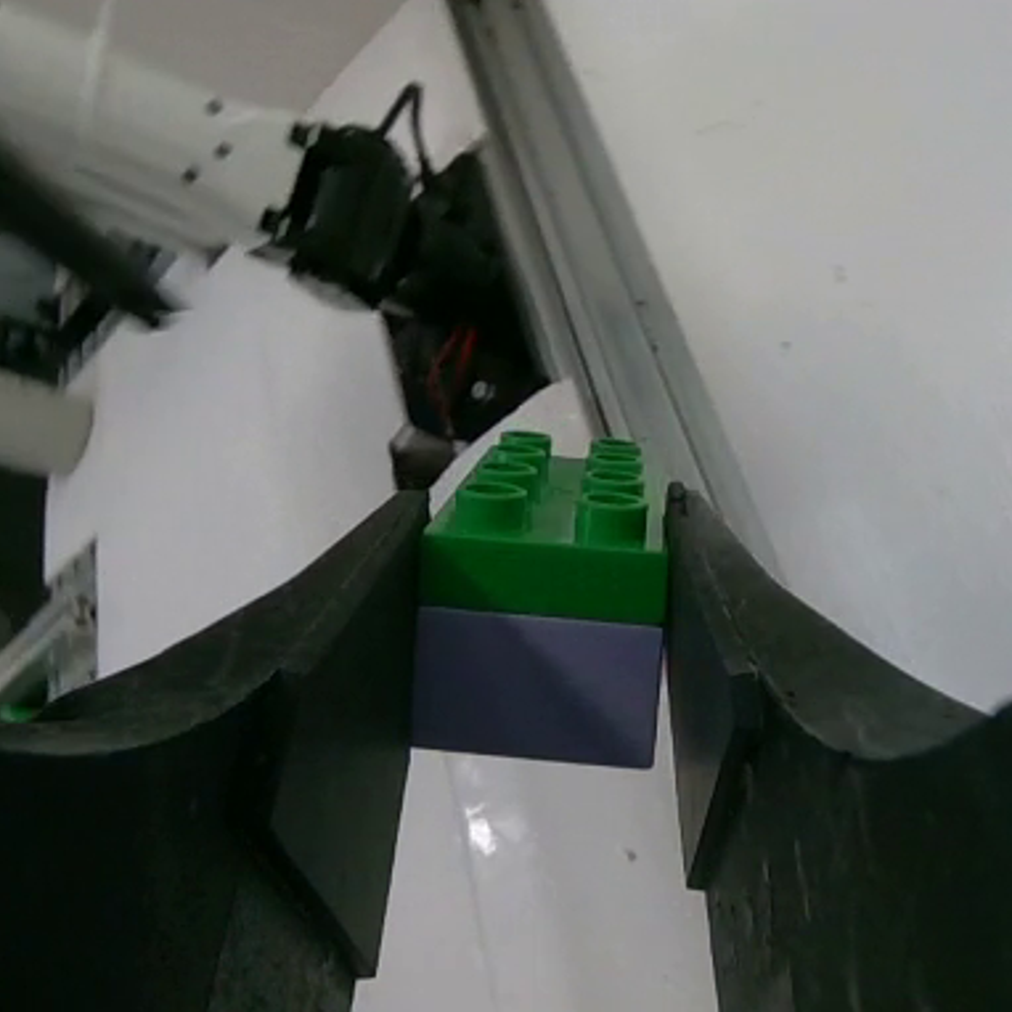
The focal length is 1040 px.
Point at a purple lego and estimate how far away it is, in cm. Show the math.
Location: (523, 687)
Opposite edges: (530, 756), (542, 619)
Apparent span = sqrt((542 - 530)**2 + (756 - 619)**2) = 138 px
Physical span ~ 1.8 cm
Distance from the camera = focal length * physical span / apparent span = 1040 * 1.8 / 138 = 13.6 cm
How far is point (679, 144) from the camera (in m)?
0.570
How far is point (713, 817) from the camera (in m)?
0.085
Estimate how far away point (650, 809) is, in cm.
44.6
